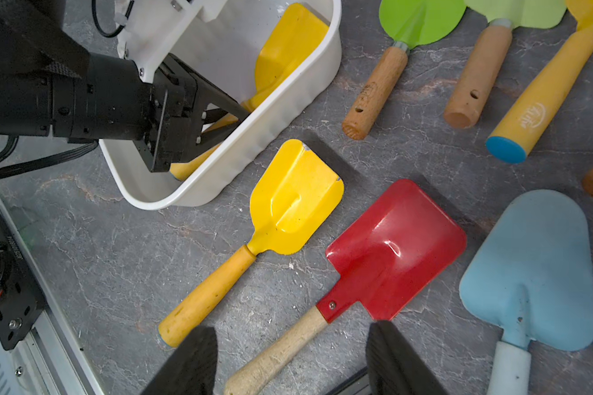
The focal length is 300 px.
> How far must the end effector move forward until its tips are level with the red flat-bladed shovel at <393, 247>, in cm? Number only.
12.6
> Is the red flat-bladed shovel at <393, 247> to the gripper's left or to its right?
right
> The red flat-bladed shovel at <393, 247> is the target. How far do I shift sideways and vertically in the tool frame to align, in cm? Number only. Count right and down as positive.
(7.8, 6.2)
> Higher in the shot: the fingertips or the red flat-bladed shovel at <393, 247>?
the red flat-bladed shovel at <393, 247>
